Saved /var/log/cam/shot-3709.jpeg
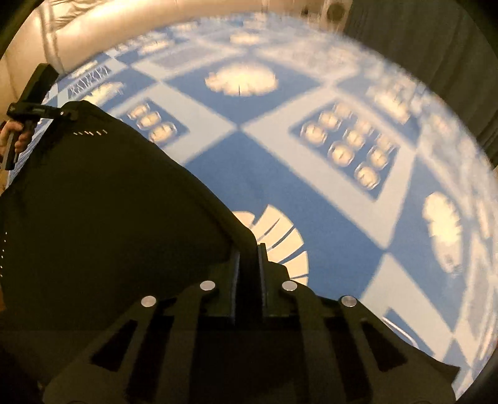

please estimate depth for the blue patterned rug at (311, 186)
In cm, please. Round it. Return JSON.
{"value_cm": 19}
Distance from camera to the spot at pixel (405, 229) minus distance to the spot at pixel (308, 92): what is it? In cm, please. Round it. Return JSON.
{"value_cm": -12}
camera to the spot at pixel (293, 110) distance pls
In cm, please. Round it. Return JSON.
{"value_cm": 26}
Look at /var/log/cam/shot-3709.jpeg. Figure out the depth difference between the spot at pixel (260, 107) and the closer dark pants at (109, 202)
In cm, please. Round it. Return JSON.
{"value_cm": 10}
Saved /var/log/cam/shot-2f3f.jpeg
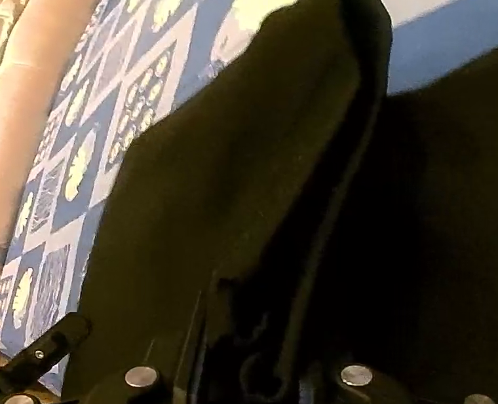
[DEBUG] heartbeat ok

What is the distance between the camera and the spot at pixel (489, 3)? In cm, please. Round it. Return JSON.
{"value_cm": 16}
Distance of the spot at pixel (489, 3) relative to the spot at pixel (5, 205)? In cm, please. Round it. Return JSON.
{"value_cm": 123}
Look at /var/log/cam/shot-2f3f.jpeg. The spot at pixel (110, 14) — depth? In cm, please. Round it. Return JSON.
{"value_cm": 108}
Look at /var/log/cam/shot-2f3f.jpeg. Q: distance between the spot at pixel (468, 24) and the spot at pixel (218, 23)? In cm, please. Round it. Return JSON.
{"value_cm": 30}
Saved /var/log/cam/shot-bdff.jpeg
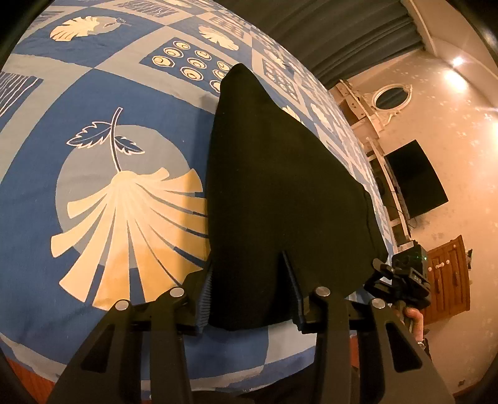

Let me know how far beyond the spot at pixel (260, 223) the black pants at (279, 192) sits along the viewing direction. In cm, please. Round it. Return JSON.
{"value_cm": 2}
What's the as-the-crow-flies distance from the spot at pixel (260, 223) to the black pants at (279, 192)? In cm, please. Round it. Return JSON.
{"value_cm": 3}
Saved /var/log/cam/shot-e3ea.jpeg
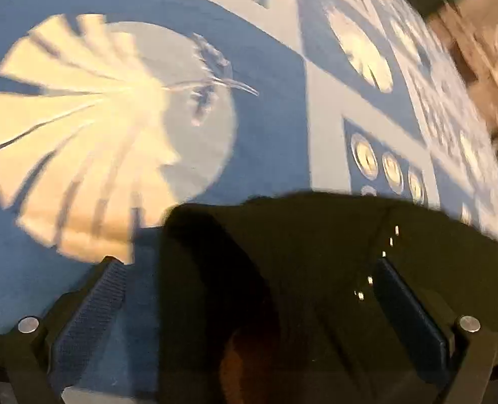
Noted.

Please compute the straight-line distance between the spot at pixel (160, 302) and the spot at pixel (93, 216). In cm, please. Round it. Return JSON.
{"value_cm": 4}
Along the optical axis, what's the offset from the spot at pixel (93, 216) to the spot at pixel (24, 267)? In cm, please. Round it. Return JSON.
{"value_cm": -2}
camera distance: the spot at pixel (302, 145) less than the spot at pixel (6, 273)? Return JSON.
{"value": false}
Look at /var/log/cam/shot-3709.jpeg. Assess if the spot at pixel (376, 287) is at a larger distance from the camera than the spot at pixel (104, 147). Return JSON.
{"value": false}
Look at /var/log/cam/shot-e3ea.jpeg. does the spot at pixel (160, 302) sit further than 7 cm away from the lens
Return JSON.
{"value": true}
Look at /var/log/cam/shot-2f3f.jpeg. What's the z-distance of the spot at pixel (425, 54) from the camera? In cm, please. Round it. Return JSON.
{"value_cm": 19}
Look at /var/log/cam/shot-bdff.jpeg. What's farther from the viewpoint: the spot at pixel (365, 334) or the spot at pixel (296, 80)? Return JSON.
{"value": "spot at pixel (296, 80)"}
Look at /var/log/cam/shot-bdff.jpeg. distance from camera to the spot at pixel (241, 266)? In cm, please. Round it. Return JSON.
{"value_cm": 10}
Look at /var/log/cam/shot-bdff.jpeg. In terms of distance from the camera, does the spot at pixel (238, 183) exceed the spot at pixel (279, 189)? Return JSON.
{"value": false}
